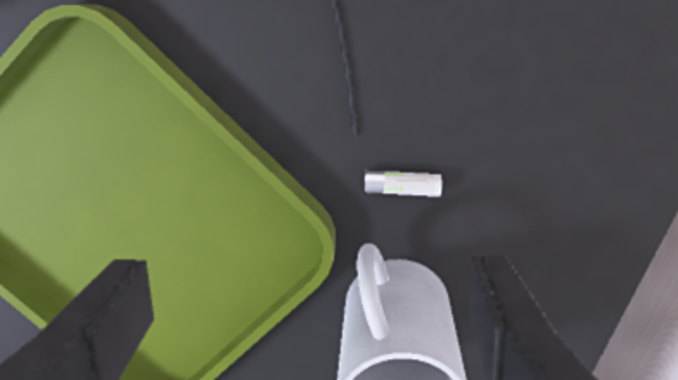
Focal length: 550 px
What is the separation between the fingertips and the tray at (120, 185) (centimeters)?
about 33.0 centimeters
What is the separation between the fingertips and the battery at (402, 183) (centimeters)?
about 27.4 centimeters
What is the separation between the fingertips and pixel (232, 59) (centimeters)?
about 28.8 centimeters
